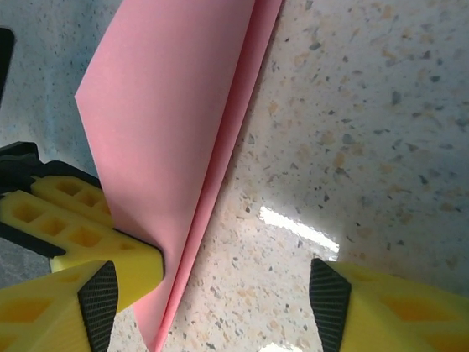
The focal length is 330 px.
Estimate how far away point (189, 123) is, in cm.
10.8
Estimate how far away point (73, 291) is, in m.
0.07
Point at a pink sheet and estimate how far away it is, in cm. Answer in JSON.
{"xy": [164, 93], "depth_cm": 10.5}
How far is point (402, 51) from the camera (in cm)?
7.8
